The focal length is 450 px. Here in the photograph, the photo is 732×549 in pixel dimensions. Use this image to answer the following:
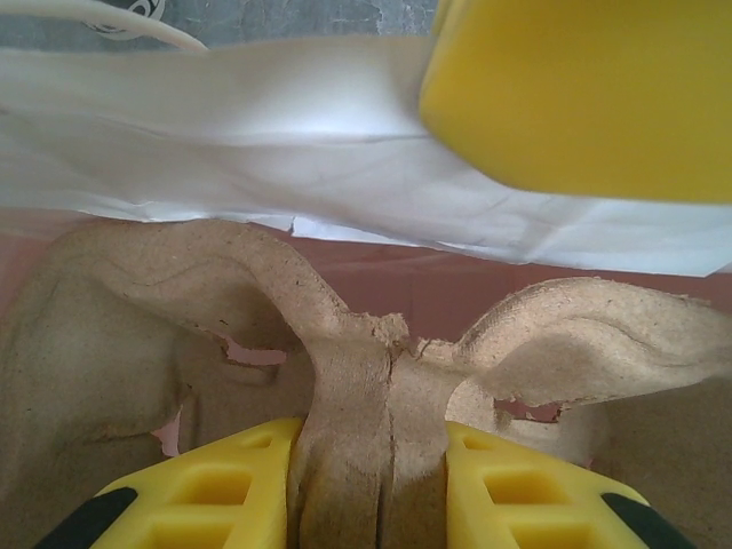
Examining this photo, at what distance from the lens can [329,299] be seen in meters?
0.077

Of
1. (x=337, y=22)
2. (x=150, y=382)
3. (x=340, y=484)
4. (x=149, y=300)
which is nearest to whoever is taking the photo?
(x=340, y=484)

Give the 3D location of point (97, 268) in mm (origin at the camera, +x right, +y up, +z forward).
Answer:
(-53, 2, 91)

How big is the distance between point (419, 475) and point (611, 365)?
0.044 m

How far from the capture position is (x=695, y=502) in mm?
104

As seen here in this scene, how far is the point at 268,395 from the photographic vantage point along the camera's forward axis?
0.111m

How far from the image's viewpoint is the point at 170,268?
8.7cm

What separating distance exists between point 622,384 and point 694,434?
0.030 metres

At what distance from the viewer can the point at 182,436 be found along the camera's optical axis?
118mm

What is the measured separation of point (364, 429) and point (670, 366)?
0.202 ft

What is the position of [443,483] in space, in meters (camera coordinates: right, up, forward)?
(0.013, -0.033, 0.071)

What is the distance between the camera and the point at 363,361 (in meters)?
0.077

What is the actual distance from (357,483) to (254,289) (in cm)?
4.2

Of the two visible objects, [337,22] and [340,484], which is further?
[337,22]

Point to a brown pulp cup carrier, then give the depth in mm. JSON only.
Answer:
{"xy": [378, 378], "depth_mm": 75}

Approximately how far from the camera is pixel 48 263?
0.090m

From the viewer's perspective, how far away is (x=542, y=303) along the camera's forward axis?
0.254 ft

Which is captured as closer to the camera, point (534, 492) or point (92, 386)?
point (534, 492)
